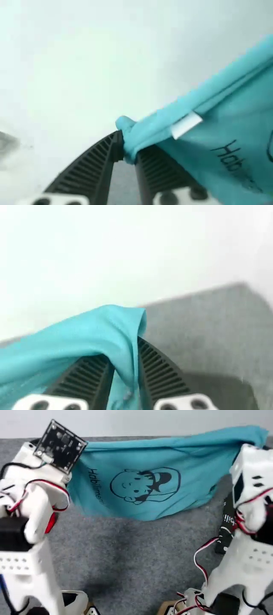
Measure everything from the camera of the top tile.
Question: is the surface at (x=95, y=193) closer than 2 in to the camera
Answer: no

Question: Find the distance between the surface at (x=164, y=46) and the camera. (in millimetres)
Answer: 475

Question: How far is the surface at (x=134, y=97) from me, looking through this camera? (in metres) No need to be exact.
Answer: 0.51

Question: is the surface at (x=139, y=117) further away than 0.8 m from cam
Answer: no

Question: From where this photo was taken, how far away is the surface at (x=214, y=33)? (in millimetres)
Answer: 478

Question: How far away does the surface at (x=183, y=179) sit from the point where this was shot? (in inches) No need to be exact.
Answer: 3

